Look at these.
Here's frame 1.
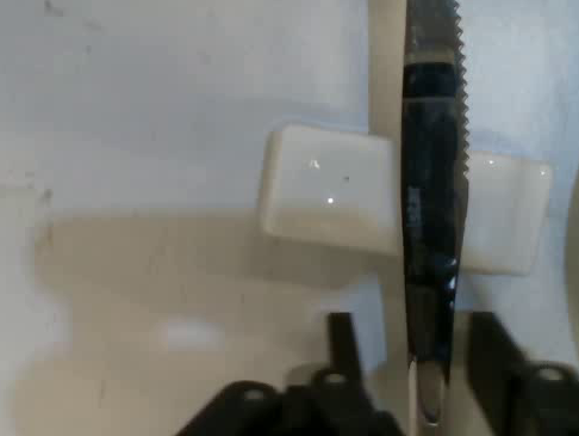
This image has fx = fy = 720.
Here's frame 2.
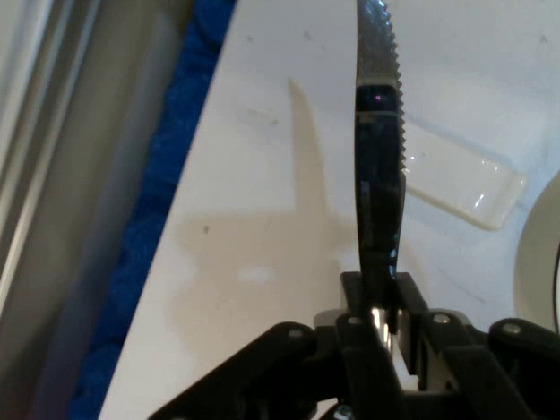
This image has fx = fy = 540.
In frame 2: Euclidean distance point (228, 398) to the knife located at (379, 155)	3.2 in.
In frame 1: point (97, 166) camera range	8.4 in.
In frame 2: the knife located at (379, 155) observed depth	6.2 in.
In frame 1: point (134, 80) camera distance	8.3 in.
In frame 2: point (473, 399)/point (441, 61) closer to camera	Point (473, 399).
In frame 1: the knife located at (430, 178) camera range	7.5 in.
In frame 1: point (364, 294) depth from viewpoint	8.5 in.
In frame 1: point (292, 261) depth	8.4 in.
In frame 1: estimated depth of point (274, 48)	8.2 in.
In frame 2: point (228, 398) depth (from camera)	4.2 in.
